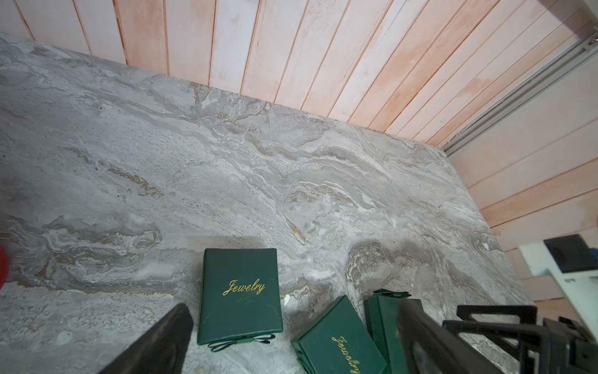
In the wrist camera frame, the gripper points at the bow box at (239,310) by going down.
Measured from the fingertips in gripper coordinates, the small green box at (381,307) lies 11.7 centimetres right, 16.8 centimetres down and 12.3 centimetres forward.
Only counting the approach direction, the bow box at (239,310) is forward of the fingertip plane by 7.7 centimetres.
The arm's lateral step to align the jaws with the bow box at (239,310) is 5.5 centimetres left.
